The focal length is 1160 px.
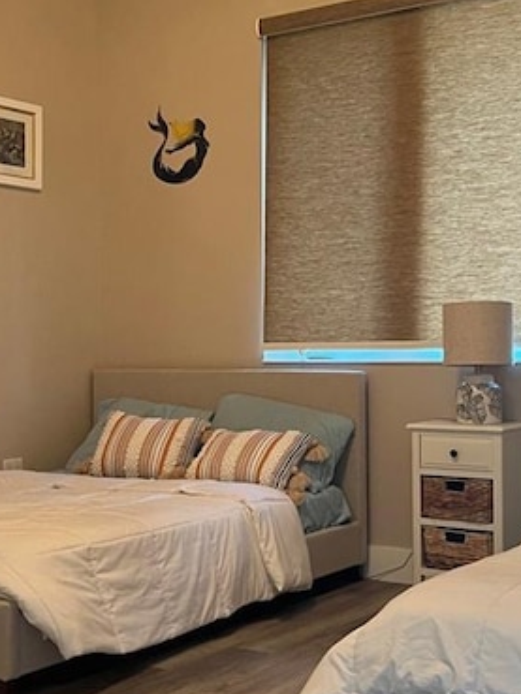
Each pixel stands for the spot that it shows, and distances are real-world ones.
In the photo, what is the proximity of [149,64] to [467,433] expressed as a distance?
97.7 inches

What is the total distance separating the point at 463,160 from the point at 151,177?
5.29 feet

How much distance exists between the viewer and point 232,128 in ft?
17.4

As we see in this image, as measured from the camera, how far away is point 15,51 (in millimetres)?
5311

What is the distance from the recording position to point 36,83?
5.41 metres

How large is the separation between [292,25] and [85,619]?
2915 mm

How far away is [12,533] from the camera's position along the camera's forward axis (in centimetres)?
347

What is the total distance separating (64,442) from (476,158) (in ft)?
7.67

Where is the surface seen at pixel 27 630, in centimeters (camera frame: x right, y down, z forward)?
(-64, 78, 320)

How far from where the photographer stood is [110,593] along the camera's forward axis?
11.2ft

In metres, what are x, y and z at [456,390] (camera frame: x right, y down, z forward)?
(0.78, 0.17, 4.65)

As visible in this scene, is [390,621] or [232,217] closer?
[390,621]

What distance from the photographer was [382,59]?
491 centimetres

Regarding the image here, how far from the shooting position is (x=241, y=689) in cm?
333

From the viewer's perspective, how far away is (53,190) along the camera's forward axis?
18.0ft

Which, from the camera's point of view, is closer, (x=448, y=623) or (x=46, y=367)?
(x=448, y=623)

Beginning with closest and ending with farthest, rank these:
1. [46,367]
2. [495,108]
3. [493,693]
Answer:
[493,693]
[495,108]
[46,367]

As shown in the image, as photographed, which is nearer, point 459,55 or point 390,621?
point 390,621

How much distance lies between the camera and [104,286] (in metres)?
5.74

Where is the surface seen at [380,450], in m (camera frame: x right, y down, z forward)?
(0.50, 0.43, 4.88)

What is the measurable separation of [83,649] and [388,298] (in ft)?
7.23

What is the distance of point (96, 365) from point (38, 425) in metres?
0.50

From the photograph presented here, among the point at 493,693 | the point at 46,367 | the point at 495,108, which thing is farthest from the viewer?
the point at 46,367
